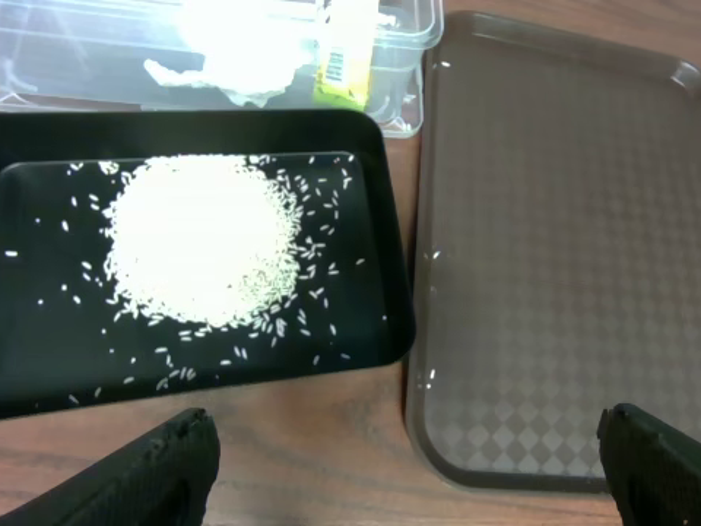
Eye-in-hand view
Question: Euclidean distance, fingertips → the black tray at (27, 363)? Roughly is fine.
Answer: roughly 11 inches

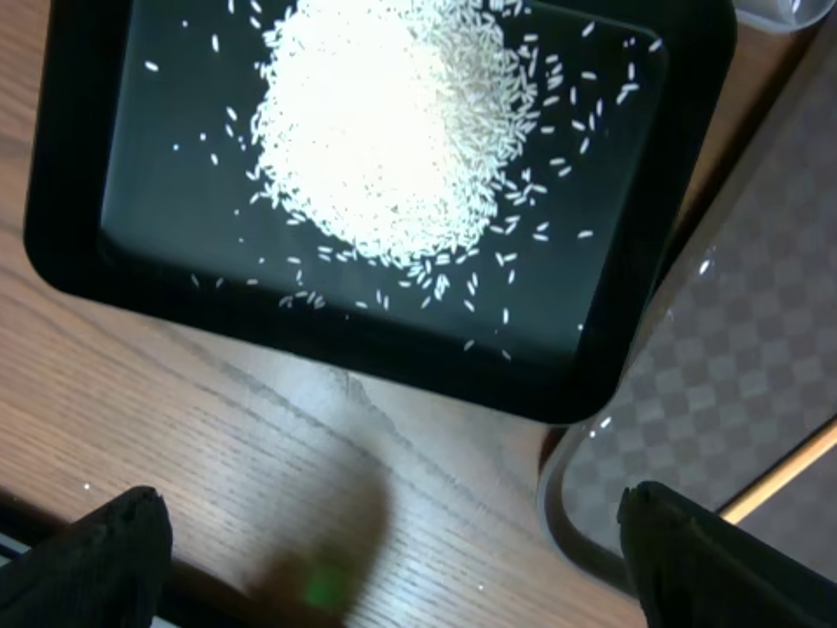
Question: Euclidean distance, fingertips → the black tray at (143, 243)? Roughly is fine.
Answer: roughly 9 inches

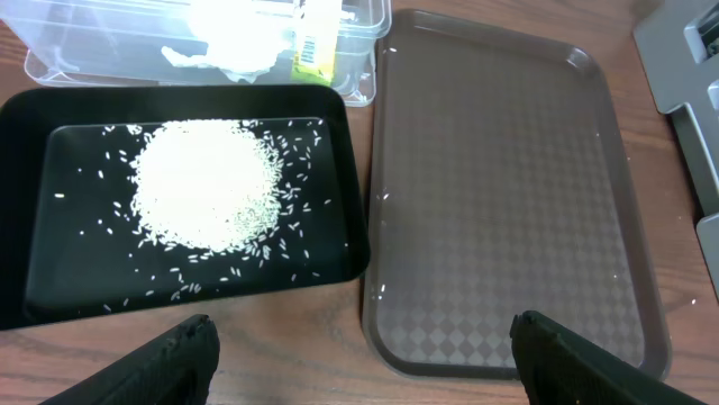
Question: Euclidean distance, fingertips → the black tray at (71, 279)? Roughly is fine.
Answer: roughly 11 inches

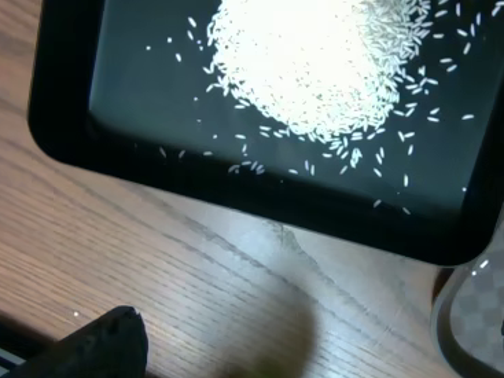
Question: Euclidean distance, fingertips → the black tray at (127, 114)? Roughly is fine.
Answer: roughly 9 inches

